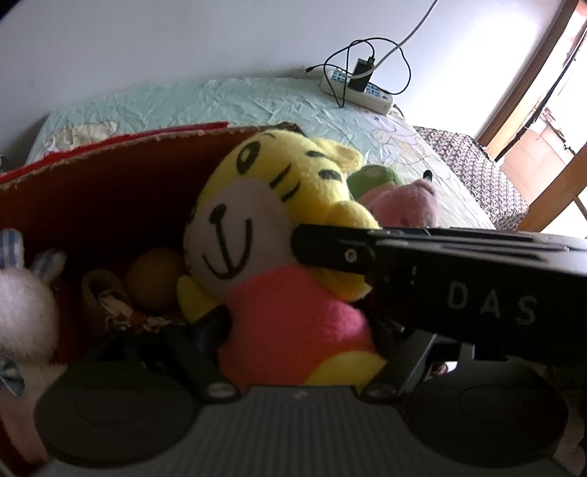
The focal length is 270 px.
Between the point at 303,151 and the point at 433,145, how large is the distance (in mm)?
864

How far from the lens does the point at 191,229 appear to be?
5.71 inches

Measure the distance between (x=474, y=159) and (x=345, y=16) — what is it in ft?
2.482

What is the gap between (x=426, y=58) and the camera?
0.601 meters

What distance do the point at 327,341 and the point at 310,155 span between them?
86mm

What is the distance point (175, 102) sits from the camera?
37.5cm

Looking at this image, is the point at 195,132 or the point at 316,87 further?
the point at 316,87

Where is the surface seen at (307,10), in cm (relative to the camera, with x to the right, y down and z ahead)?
(1.4, -46.9, 39.7)

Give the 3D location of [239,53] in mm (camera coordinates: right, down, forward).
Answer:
(-121, -374, 429)

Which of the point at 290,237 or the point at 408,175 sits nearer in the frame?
the point at 290,237

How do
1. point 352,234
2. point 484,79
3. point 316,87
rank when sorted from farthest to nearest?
point 484,79 → point 316,87 → point 352,234

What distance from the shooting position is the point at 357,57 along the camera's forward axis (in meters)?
0.540

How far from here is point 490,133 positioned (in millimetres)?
1039

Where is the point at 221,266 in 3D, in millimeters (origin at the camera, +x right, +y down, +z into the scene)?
(-40, 11, 132)

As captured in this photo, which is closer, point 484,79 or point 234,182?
point 234,182

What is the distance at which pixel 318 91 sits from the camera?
516 millimetres

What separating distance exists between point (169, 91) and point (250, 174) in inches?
16.18

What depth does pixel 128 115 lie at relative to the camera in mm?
329

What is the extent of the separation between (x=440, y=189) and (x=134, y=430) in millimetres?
501

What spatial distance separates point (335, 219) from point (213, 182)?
2.77 inches

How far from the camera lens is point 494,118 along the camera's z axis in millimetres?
995

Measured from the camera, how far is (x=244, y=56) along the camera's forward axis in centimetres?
44.0

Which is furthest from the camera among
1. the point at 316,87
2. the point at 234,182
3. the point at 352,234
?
the point at 316,87
